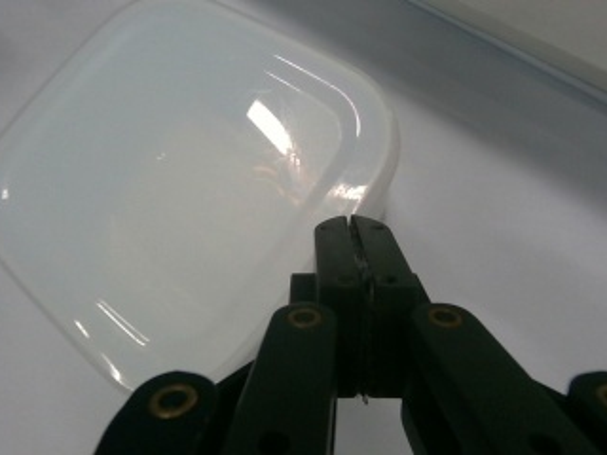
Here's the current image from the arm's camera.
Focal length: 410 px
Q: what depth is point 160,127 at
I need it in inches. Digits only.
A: 7.6
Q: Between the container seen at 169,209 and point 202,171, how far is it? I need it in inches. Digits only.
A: 0.9
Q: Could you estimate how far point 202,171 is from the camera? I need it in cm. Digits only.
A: 18.5
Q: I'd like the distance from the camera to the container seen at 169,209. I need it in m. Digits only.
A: 0.185
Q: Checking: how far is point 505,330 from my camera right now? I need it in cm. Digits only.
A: 15.1
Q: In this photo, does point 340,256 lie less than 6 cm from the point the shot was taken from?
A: no
